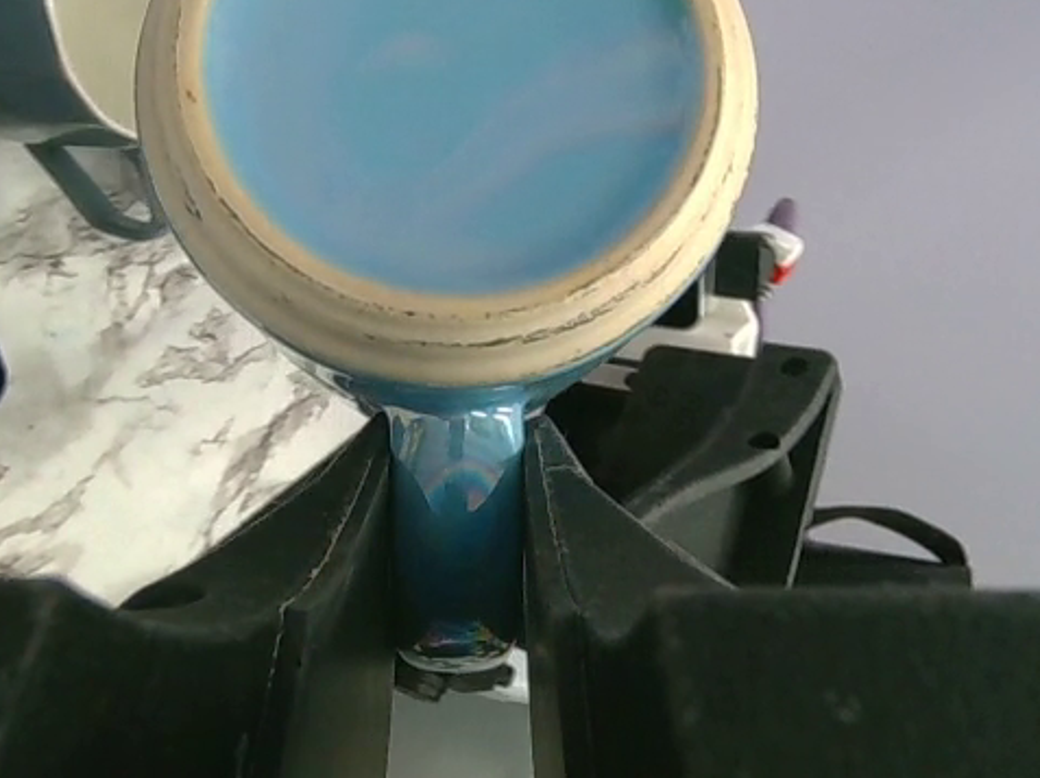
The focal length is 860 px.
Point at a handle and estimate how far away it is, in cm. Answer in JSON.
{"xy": [458, 465], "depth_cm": 10.8}
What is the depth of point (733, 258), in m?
0.293
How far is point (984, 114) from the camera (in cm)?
56.3
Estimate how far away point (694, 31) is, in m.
0.096
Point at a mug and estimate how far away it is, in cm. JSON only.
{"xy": [448, 66], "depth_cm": 9.3}
